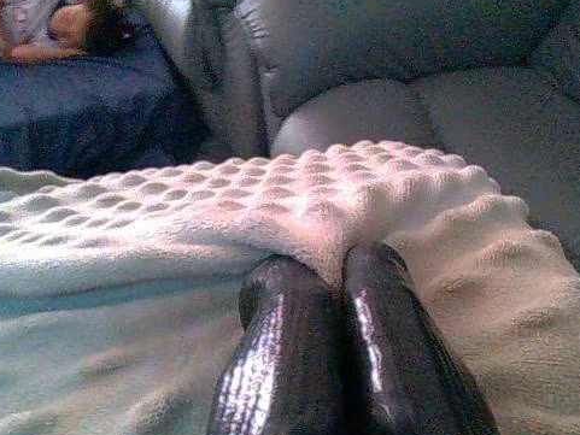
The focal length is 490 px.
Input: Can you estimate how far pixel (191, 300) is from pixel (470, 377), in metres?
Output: 0.062 metres
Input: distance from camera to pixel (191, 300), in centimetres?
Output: 10.7 centimetres
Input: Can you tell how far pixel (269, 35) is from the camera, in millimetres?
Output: 751 millimetres
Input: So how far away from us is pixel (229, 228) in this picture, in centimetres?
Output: 10.2 centimetres
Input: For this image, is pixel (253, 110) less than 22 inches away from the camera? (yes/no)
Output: No
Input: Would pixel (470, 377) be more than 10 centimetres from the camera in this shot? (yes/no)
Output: No
